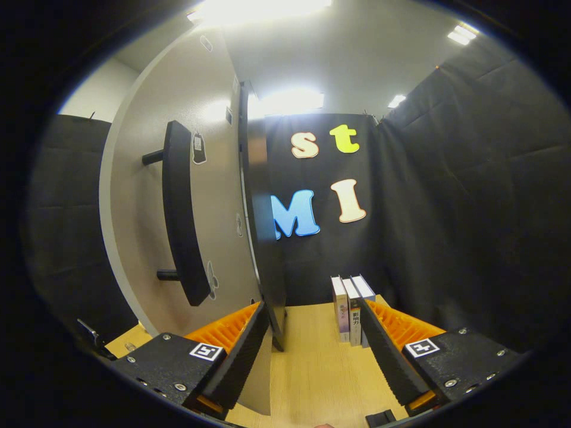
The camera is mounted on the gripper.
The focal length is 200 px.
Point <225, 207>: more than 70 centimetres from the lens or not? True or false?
False
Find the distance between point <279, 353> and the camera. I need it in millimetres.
495 millimetres
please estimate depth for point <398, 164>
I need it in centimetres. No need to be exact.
88 centimetres
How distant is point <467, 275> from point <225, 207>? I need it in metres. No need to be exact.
0.80 metres
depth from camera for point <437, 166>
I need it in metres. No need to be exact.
0.59 metres
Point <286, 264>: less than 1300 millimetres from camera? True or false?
True
